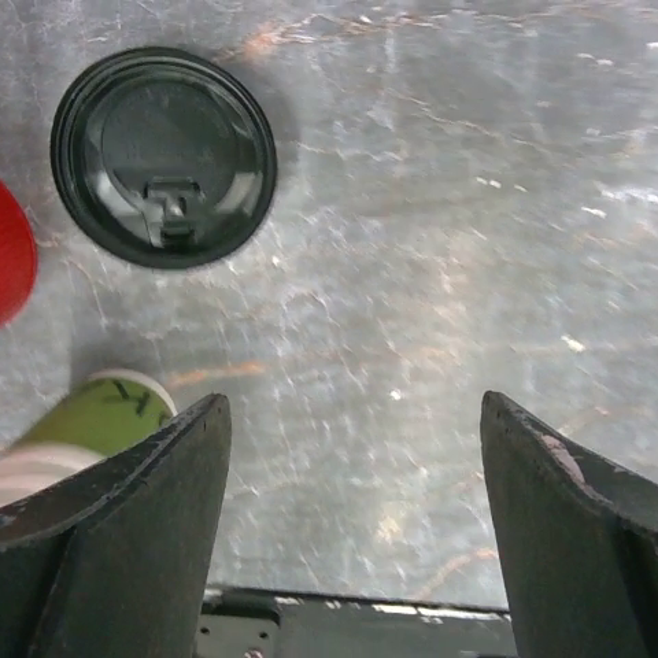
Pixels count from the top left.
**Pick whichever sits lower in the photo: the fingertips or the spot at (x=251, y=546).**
the spot at (x=251, y=546)

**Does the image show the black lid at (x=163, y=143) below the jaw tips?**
nope

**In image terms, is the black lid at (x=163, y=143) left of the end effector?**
yep

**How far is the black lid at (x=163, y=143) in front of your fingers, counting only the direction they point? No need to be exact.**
15 cm

